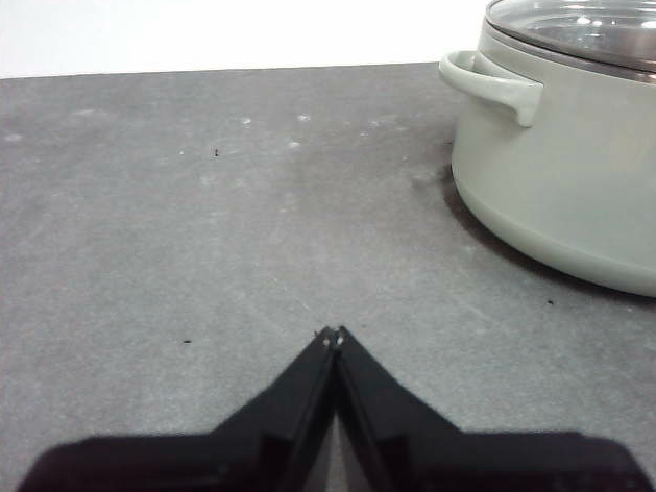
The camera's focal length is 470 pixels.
Not the pixel distance, the real one: how far is the pot at <561, 172> from the lid at <583, 21>?
Options: 118.4 centimetres | 33.4 centimetres | 62.9 centimetres | 17.8 centimetres
=> 17.8 centimetres
nearer the camera? the pot at <561, 172> or the lid at <583, 21>
Options: the pot | the lid
=> the pot
Give me the depth of the spot at pixel <638, 74>.
Options: 39.6 centimetres | 21.9 centimetres | 12.1 centimetres | 6.7 centimetres
=> 21.9 centimetres
How far away does the spot at pixel <147, 338> sit from the point where this was shot?
Options: 49.9 centimetres | 26.7 centimetres
=> 26.7 centimetres
Give me the range from the camera to the spot at pixel <167, 370>.
Options: 14.0 centimetres | 25.0 centimetres
=> 25.0 centimetres
